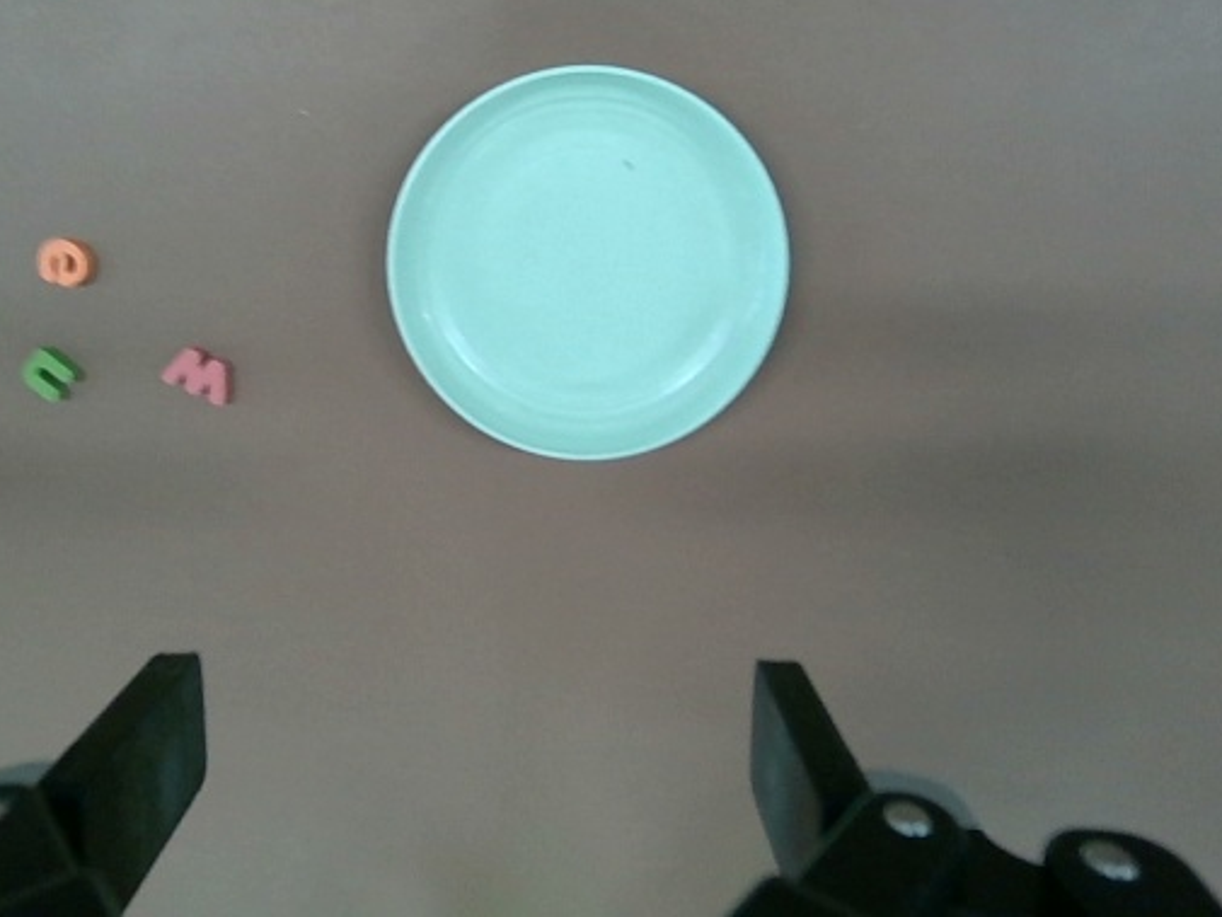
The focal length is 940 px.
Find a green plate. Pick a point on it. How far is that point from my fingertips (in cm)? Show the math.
Where the fingertips would meet: pixel (486, 681), depth ≈ 16.4 cm
Green plate: pixel (589, 260), depth ≈ 48.5 cm
Forward = object depth − fingertip depth = 48.5 − 16.4 = 32.1 cm
Right of the fingertips ≈ 3.2 cm
Down from the fingertips ≈ -10.1 cm
Total distance = √(forward² + right² + down²) = √(32.1² + 3.2² + (-10.1)²) = 33.8 cm
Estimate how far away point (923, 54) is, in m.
0.459
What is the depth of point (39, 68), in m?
0.480
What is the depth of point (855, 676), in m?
0.538
